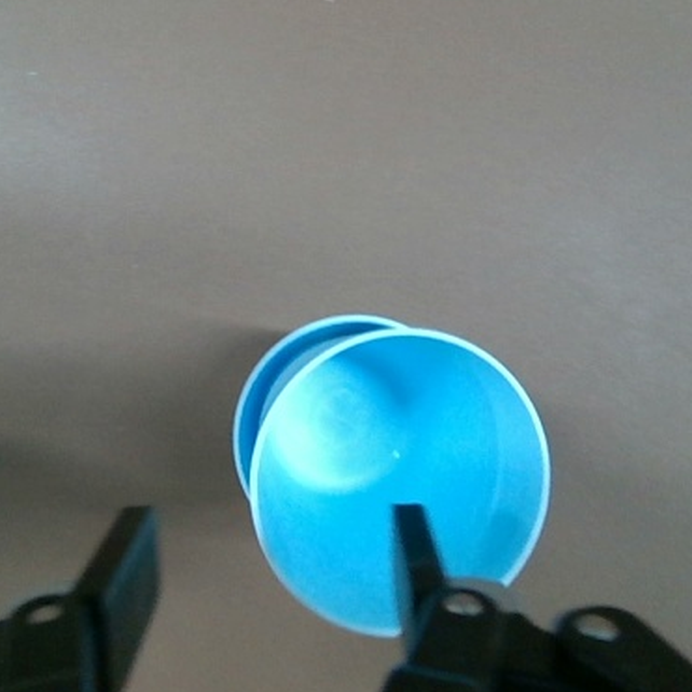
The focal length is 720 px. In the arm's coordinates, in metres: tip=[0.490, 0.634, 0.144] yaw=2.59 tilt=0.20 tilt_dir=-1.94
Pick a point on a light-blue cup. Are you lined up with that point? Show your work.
Light-blue cup: at (368, 413)
Where the gripper would land: (302, 450)
Error right in the image: about 0.025 m
Error up in the image: about 0.014 m
Image right, in the arm's axes = (cos(yaw), sin(yaw)) = (cos(2.59), sin(2.59)) = (-0.852, 0.524)
Image up, in the arm's axes = (-sin(yaw), cos(yaw)) = (-0.524, -0.852)
Move = error right * image right + error up * image up = 0.025 * (-0.852, 0.524) + 0.014 * (-0.524, -0.852) = (-0.029, 0.001) m
Target = tip + move = (0.490, 0.634) + (-0.029, 0.001) = (0.461, 0.635) m
Length of the move = sqrt((-0.029)^2 + 0.001^2) = 0.029 m
Lined up (within 0.02 m)? 0.029 >= 0.02, so no
